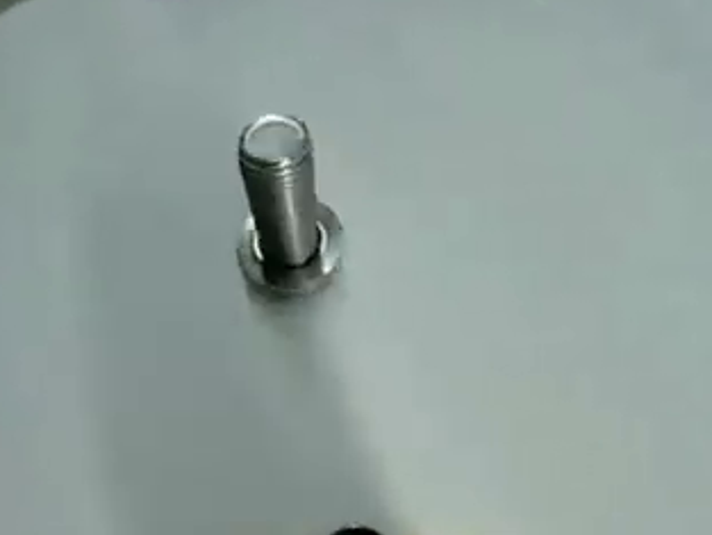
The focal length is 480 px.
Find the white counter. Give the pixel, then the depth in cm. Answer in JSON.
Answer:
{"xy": [667, 251], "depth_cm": 19.2}

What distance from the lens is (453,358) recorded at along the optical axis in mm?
165

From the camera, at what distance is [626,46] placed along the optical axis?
0.273 metres

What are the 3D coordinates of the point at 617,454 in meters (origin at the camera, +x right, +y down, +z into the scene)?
(0.098, 0.065, 0.149)

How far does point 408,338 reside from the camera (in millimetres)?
167

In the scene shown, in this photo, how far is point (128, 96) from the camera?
0.226 meters

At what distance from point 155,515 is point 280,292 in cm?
8.8

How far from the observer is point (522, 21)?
27.1 centimetres

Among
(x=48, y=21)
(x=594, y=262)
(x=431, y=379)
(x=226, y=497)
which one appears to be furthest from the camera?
(x=48, y=21)

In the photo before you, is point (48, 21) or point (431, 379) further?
point (48, 21)

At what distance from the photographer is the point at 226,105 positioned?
8.68 inches

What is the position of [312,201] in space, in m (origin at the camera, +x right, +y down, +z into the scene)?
(-0.013, -0.020, 0.143)

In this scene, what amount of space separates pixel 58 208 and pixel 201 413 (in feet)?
0.403

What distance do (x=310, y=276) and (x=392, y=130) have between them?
9.1cm

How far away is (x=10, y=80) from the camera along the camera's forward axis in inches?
9.59

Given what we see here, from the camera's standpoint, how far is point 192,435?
14.8cm

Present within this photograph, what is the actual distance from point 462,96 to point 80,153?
0.191 metres
